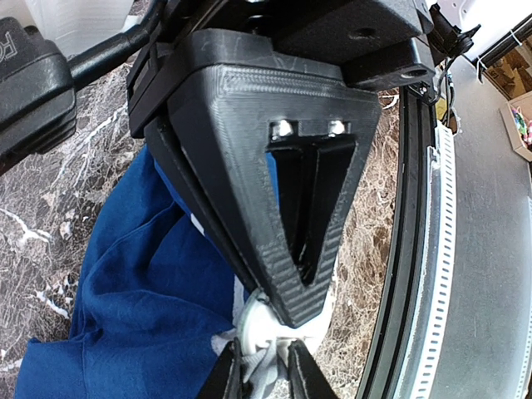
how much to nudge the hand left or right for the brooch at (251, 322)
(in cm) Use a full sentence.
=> The sideways correction needed to align the end effector with the brooch at (251, 322) is 0.5 centimetres to the left.
